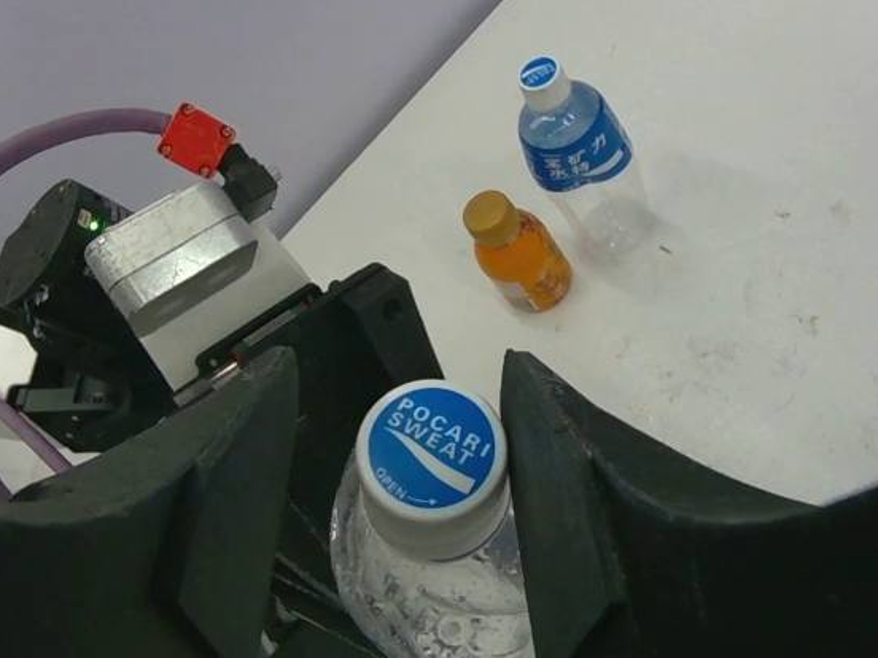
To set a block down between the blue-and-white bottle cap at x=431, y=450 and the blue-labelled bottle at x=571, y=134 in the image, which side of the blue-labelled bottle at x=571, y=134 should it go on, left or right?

left

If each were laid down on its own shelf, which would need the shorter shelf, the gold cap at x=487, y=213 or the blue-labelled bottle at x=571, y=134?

the gold cap

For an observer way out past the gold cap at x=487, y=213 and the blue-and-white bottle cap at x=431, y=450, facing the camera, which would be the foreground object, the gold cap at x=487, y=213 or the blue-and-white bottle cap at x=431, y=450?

the gold cap

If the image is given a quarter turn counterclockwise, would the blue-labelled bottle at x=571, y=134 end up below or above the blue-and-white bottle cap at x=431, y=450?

above

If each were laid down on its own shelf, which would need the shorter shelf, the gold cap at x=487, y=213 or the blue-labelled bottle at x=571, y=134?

the gold cap

